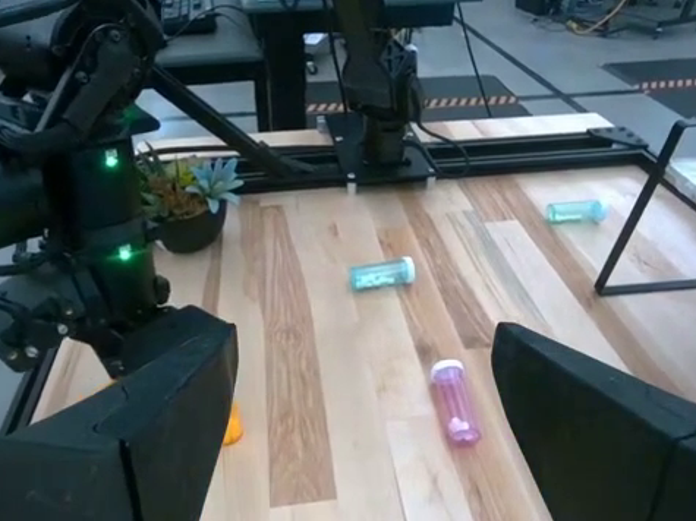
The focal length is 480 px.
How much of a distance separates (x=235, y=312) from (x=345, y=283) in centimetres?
11.5

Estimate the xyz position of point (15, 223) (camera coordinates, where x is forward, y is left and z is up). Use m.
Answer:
(0.224, 0.164, 0.018)

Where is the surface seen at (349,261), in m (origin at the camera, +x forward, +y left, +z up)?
(0.520, -0.001, -0.001)

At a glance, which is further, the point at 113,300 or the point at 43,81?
the point at 113,300

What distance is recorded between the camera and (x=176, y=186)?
0.468m

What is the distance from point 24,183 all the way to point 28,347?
92 mm

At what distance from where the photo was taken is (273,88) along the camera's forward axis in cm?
92.9

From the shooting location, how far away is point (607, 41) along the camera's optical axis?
4000mm

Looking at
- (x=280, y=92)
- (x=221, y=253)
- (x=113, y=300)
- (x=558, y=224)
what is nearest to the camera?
(x=113, y=300)

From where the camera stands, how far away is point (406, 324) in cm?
45.1

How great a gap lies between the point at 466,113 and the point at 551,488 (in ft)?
9.984

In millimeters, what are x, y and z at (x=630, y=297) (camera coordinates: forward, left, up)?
(485, -279, -37)

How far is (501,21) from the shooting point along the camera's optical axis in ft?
14.751

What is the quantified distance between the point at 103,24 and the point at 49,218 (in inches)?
4.02

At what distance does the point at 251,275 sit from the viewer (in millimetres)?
498

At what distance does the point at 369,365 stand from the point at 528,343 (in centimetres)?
32.8

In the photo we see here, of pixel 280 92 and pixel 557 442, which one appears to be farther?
pixel 280 92

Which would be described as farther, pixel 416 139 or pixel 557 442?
pixel 416 139

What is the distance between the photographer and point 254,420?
36.8 cm

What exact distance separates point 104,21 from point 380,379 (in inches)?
12.41

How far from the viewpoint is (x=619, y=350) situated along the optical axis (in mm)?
433

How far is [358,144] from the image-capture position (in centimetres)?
66.5

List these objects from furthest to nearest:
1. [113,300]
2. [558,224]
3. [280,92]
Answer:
[280,92], [558,224], [113,300]
